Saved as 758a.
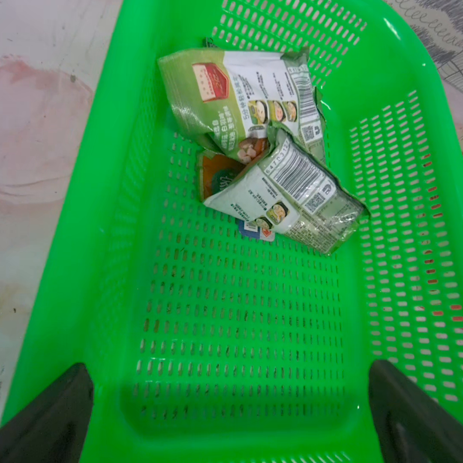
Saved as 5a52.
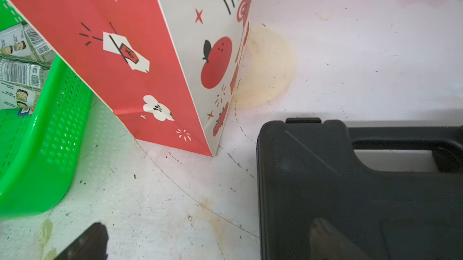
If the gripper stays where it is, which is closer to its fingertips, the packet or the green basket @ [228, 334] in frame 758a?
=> The green basket
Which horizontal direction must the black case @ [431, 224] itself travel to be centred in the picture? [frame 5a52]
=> Left
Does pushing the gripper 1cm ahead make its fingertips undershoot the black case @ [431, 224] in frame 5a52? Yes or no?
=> Yes
